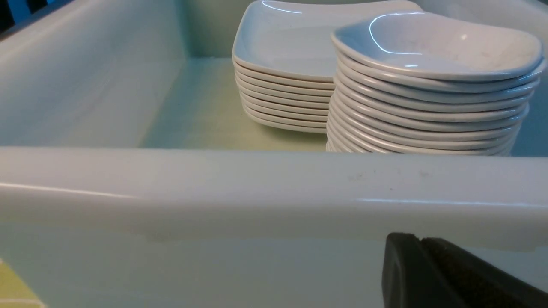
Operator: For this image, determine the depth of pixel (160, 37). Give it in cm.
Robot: It's 46.5cm away.
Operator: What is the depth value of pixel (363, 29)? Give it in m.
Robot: Around 0.290m.
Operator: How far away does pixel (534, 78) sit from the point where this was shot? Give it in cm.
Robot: 22.1cm, roughly.
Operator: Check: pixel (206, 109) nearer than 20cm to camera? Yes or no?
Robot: no
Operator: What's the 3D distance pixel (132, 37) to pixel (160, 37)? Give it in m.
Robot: ~0.078m
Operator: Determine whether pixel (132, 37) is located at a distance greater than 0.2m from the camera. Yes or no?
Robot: yes
